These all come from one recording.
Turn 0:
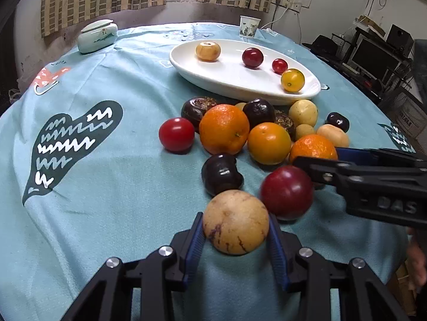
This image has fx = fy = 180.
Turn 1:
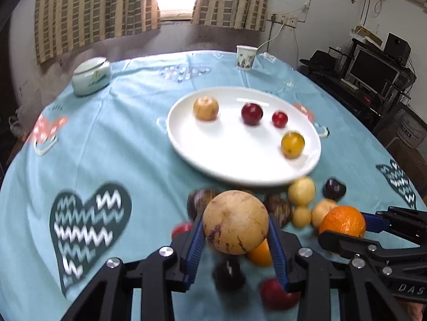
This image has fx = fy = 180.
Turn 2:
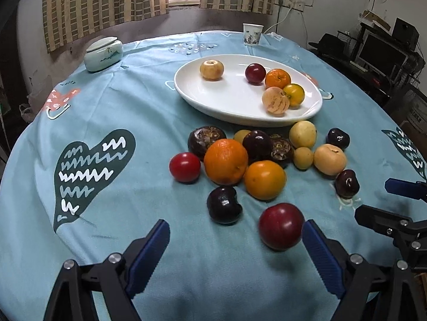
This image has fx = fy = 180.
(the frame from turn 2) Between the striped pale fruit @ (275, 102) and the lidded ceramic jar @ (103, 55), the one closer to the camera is the striped pale fruit.
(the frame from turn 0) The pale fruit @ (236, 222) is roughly 4.0 cm across.
